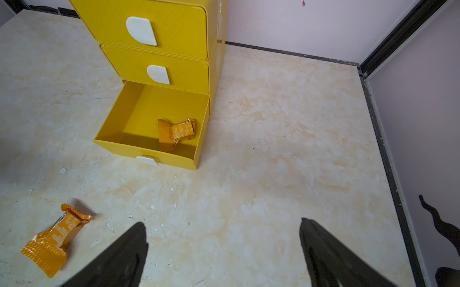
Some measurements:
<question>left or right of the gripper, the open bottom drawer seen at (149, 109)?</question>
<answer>From what I can see, left.</answer>
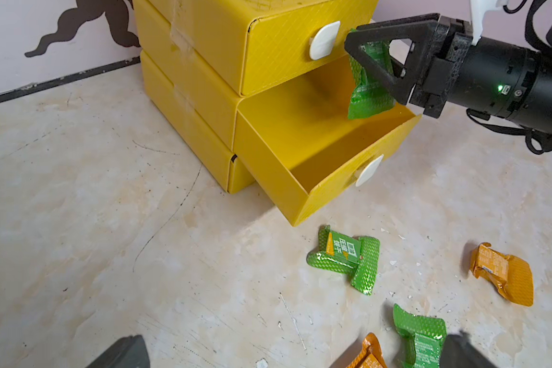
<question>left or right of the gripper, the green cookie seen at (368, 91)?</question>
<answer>From what I can see, right.</answer>
